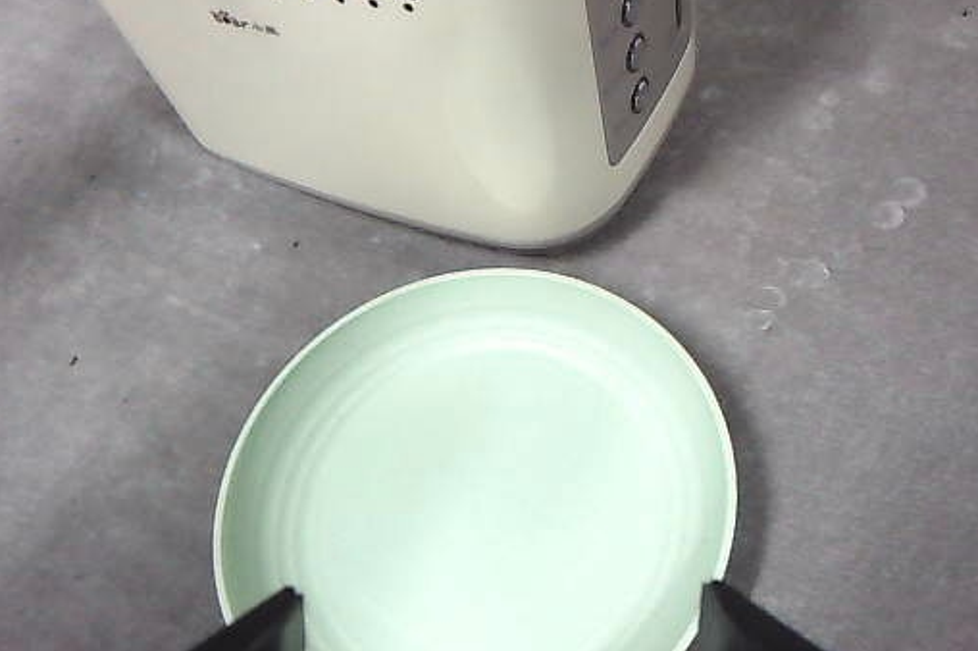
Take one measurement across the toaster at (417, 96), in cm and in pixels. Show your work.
Actual size ≈ 24.5 cm
Edges: (166, 96), (684, 96)
Size in the image = 684 - 166 = 518 px
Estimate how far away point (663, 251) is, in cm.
39.1
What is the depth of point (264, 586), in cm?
33.9
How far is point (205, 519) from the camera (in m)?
0.37
